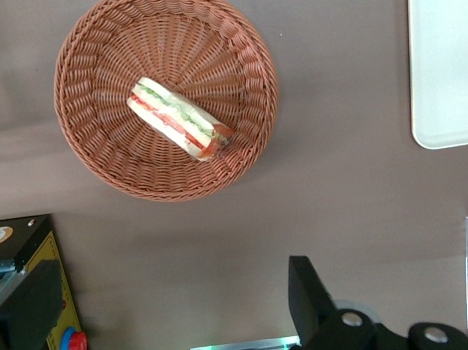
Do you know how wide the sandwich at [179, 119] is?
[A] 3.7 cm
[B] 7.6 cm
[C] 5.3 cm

[C]

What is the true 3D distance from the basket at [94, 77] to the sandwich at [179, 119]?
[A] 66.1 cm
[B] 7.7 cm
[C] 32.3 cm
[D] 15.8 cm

[D]

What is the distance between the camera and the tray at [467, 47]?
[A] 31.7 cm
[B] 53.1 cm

[B]

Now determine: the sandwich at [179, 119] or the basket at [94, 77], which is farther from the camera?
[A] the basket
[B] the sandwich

[A]

